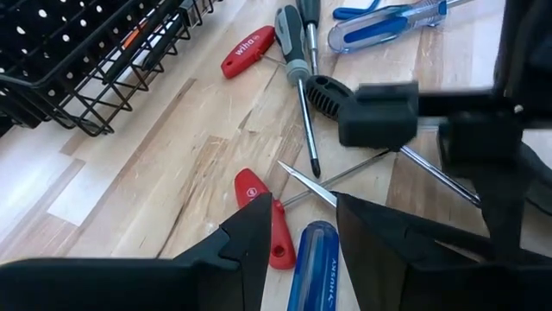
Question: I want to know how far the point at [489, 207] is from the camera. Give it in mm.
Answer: 130 mm or so.

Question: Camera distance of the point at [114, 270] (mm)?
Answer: Roughly 35 mm.

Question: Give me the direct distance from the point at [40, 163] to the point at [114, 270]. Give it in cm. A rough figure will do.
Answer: Around 32 cm.

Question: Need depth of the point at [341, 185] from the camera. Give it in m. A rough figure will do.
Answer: That's 0.20 m.

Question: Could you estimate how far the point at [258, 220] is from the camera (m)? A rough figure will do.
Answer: Approximately 0.08 m.

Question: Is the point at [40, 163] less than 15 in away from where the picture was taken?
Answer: yes

